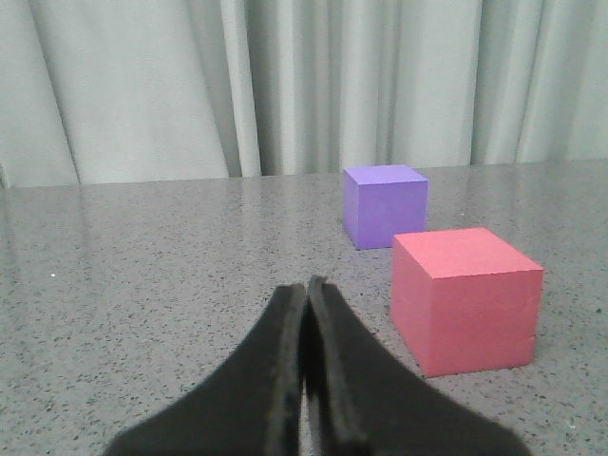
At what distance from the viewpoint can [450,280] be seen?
233 mm

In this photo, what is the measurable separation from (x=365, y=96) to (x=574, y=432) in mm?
499

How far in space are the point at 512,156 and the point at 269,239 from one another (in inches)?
17.57

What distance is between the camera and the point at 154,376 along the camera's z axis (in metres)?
0.255

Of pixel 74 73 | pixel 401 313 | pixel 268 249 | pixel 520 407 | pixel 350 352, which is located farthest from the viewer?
pixel 74 73

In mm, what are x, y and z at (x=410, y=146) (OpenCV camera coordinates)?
(156, -88, 685)

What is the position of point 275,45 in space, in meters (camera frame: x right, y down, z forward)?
(-0.038, -0.215, 0.623)

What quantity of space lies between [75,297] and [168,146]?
12.81 inches

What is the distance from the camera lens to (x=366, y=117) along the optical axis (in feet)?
2.132

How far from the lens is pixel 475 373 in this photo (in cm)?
25.3

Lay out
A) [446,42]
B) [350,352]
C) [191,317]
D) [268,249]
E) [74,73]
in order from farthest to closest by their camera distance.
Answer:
[446,42]
[74,73]
[268,249]
[191,317]
[350,352]

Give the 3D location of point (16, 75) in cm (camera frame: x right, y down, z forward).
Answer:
(-34.9, -15.9, 56.9)

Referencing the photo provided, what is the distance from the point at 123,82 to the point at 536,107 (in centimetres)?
56.7

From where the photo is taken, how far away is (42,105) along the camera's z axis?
587 millimetres

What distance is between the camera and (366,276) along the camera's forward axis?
358 mm

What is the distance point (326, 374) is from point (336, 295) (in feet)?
0.112

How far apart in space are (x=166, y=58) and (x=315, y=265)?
1.202 feet

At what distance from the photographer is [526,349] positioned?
25.3 cm

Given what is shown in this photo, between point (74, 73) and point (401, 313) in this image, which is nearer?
point (401, 313)

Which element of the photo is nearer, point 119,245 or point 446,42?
point 119,245

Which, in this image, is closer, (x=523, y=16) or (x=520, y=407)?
(x=520, y=407)

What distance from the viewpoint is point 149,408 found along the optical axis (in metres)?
0.232

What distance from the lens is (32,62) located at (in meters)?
0.569
